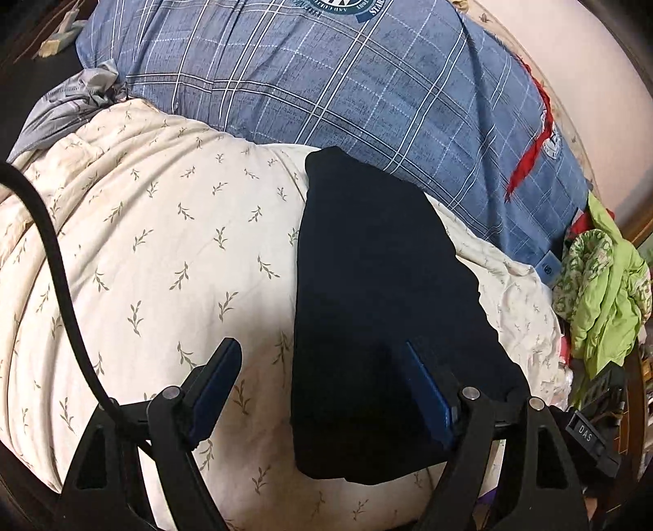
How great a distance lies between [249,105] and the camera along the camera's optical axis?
1.091 ft

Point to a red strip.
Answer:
[530, 155]

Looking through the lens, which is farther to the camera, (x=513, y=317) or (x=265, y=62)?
(x=513, y=317)

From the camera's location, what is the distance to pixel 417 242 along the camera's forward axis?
0.789 ft

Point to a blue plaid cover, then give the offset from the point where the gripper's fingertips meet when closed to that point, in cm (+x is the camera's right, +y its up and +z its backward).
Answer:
(326, 102), offset (1.0, 31.3, -21.1)

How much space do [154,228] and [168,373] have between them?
0.134m

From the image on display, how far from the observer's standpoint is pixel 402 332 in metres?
0.180

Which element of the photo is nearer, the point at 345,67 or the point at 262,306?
the point at 262,306

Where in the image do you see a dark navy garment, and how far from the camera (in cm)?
(387, 306), 19.1 cm

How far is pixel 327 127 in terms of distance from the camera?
0.369 metres

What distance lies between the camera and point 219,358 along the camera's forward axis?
3.75 inches

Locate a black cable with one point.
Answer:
[53,245]

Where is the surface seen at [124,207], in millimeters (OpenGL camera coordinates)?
(-196, 66, -189)

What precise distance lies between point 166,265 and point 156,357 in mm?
79

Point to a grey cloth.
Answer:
(69, 106)

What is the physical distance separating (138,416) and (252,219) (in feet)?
0.745

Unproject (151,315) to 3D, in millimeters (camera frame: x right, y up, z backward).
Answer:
(-133, -33, -163)

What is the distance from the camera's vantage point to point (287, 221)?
0.277 metres

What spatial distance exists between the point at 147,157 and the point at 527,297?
73.2 cm

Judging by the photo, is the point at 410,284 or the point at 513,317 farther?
the point at 513,317

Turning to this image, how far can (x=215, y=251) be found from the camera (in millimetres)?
218

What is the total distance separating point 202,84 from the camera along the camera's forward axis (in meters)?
0.293
